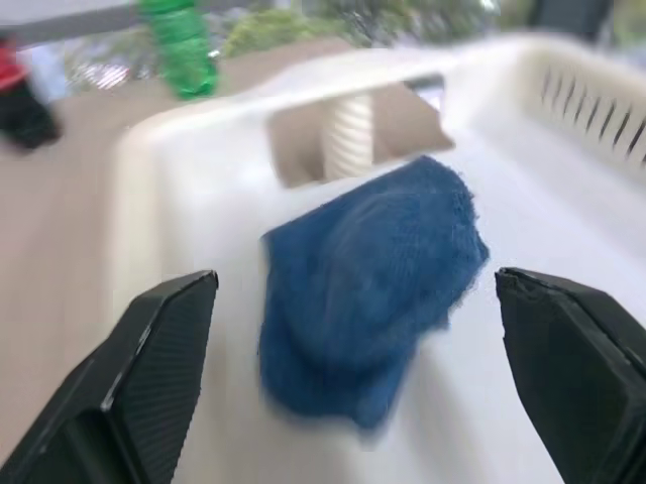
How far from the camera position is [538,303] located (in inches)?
3.16

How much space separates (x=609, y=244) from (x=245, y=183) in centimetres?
18.7

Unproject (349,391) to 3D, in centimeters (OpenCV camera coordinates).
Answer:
(1.0, 4.4, 11.5)

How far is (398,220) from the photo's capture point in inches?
4.27

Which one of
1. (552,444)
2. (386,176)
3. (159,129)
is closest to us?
(552,444)

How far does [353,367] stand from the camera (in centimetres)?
11.2

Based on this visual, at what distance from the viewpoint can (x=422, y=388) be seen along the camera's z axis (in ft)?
0.451

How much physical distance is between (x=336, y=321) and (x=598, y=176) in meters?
0.186

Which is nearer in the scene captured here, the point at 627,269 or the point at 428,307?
the point at 428,307

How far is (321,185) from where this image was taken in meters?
0.245

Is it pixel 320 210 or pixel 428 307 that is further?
pixel 320 210

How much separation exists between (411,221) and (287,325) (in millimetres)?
51

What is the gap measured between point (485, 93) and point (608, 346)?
0.221 metres

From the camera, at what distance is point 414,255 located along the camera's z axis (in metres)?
0.102

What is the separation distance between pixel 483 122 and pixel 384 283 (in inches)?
7.73

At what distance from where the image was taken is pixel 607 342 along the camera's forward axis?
0.213ft

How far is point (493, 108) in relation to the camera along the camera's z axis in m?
0.253

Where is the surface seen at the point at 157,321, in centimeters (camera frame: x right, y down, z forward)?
(-2.8, 1.4, 6.9)

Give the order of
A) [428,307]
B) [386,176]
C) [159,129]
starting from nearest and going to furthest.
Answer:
[428,307], [386,176], [159,129]

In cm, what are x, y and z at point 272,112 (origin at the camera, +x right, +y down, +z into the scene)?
(-2.5, -7.2, 21.8)

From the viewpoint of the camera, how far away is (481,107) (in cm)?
24.9

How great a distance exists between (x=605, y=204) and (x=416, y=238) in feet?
0.503
